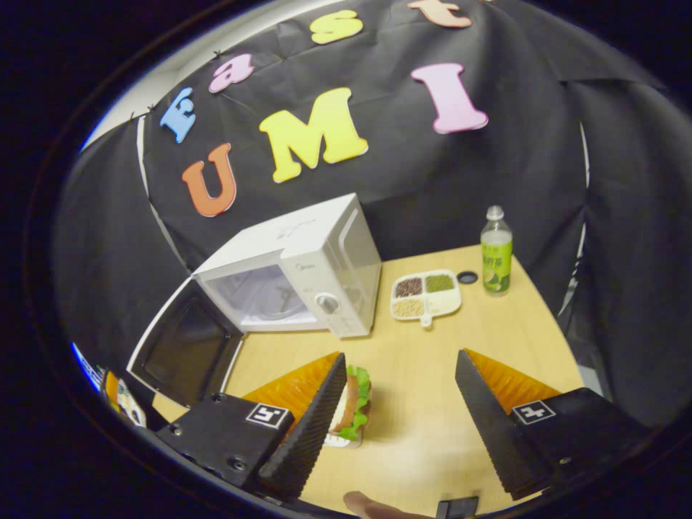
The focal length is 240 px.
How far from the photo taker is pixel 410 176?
59.2 centimetres

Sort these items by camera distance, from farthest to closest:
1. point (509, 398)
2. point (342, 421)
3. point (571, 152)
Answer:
point (571, 152)
point (342, 421)
point (509, 398)

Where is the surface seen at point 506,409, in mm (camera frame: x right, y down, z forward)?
(62, 73, 59)

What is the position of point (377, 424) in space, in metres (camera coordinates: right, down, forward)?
(0.030, 0.285, 0.264)

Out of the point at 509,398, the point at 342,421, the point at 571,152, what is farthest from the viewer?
the point at 571,152

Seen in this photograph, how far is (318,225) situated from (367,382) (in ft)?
1.073

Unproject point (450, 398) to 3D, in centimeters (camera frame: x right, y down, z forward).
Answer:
(14.3, 23.8, 25.8)

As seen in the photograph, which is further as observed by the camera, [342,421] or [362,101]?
[362,101]

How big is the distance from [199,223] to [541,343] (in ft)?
3.849

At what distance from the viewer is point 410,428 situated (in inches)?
9.39

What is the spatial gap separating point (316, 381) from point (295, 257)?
27.6cm

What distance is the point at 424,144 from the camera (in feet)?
1.736

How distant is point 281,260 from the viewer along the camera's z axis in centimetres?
37.6

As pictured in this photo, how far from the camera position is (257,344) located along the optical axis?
56.4 centimetres

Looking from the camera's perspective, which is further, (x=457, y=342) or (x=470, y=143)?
(x=470, y=143)

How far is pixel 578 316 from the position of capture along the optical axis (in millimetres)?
566

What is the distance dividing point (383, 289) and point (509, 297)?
309mm

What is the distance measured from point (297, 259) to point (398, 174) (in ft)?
1.376

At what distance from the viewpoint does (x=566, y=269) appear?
573 mm

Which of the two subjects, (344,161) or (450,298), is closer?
(450,298)

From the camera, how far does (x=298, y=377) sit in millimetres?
113

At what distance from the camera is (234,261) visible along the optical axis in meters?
0.461

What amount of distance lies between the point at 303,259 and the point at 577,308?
1074 mm
